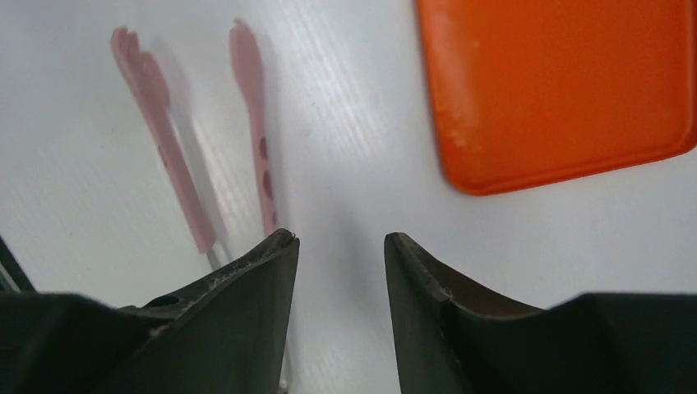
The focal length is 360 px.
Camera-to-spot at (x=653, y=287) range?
25.9cm
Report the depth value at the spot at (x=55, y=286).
22.0cm
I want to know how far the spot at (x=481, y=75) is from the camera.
22.4cm
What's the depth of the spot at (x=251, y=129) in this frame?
21.8cm
